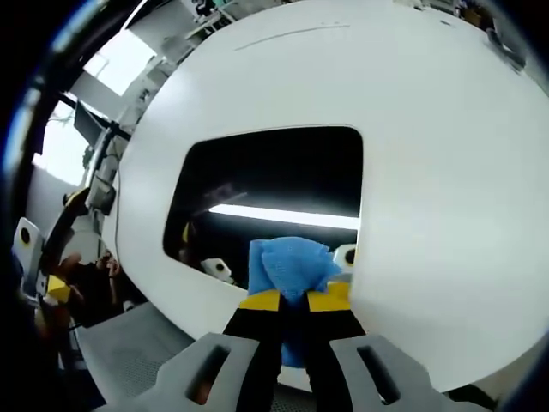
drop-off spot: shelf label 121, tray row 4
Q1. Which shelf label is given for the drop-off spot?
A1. Shelf label 121

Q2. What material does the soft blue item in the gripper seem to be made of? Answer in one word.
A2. Fabric

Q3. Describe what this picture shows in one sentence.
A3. A gripper with yellow tips holds a bunched blue cloth at the edge of a shiny black panel on a white table, with bright windows in the background.

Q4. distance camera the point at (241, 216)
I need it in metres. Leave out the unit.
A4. 0.164

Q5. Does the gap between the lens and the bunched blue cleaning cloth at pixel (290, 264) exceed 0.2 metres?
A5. Nope.

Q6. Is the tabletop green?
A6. No, it is white.

